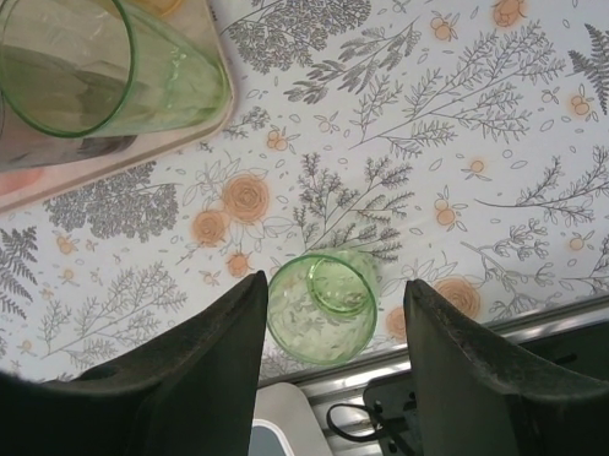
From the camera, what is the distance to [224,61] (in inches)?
14.27

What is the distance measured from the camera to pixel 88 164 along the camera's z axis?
42.1 centimetres

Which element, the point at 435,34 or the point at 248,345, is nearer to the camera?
the point at 248,345

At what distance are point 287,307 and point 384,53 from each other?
0.684 ft

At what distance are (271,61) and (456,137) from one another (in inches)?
5.91

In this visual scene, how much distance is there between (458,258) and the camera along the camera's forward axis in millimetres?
352

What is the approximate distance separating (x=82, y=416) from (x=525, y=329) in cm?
35.6

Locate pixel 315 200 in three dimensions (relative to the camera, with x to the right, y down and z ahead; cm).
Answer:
(0.9, -2.1, 37.5)

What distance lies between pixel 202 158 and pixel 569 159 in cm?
27.6

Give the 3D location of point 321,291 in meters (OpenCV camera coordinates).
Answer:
(0.014, 0.050, 0.383)

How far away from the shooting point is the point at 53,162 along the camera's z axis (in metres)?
0.330

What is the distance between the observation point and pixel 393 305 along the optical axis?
37.1 centimetres

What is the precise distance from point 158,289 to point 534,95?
1.102 ft

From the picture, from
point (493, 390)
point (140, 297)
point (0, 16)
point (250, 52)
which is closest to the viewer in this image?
point (493, 390)

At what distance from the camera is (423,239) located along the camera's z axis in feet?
1.171

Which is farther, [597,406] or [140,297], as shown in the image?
[140,297]

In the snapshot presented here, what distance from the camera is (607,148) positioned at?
0.313 metres

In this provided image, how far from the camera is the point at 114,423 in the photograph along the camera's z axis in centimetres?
5.2

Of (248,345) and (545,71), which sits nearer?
(248,345)

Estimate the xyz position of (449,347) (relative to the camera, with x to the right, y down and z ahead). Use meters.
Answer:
(0.027, 0.022, 0.088)

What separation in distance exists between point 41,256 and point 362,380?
1.009 feet

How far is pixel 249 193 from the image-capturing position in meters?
0.389

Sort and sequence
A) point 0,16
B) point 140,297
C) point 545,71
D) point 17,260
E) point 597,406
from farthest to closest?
point 17,260 > point 140,297 > point 545,71 > point 0,16 > point 597,406
